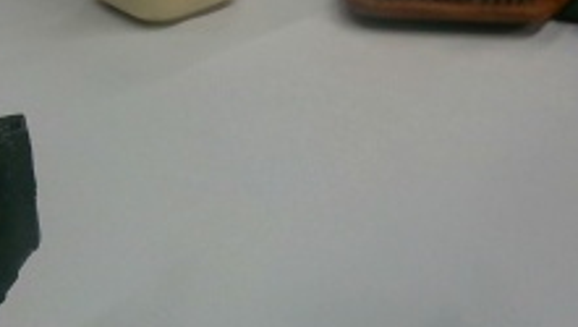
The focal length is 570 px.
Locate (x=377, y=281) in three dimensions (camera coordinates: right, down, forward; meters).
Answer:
(0.029, 0.039, 0.193)

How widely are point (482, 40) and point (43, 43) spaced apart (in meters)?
0.260

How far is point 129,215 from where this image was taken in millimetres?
211

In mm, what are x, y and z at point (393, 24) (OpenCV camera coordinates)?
(65, -87, 354)

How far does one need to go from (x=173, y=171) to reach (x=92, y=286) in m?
0.062

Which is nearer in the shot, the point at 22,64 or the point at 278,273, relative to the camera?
the point at 278,273

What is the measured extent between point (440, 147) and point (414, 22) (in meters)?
0.135

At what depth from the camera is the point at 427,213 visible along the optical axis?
22.0 centimetres

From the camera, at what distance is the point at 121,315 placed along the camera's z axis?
6.96 inches

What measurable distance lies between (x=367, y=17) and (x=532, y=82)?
0.110 metres

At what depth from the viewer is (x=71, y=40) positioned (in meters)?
0.323

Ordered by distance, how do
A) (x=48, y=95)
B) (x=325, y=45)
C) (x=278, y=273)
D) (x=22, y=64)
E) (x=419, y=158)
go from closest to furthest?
(x=278, y=273), (x=419, y=158), (x=48, y=95), (x=22, y=64), (x=325, y=45)

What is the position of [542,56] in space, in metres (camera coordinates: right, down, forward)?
(0.145, -0.062, 0.328)

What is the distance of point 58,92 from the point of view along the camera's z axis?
27.6 centimetres

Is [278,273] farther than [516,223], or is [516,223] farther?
[516,223]

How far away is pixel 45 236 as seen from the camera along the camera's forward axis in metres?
0.200

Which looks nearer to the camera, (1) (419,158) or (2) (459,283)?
(2) (459,283)

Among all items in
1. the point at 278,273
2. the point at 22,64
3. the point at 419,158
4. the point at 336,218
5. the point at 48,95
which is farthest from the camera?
the point at 22,64

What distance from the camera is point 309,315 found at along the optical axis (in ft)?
0.593

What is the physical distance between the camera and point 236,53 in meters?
0.317

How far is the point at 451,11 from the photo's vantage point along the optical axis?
339mm

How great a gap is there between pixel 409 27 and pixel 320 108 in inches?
4.51

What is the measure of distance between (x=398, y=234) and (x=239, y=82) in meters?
0.123
